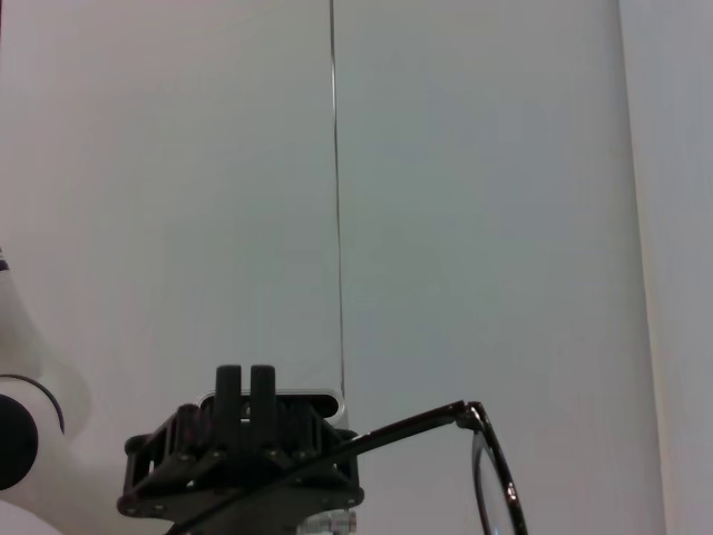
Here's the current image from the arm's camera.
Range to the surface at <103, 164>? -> 763 mm
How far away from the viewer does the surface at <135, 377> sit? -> 749 mm
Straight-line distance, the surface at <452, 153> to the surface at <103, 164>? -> 398 mm
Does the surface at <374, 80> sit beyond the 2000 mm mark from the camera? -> No
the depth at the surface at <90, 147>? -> 763 mm
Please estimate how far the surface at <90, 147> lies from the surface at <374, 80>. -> 331 mm
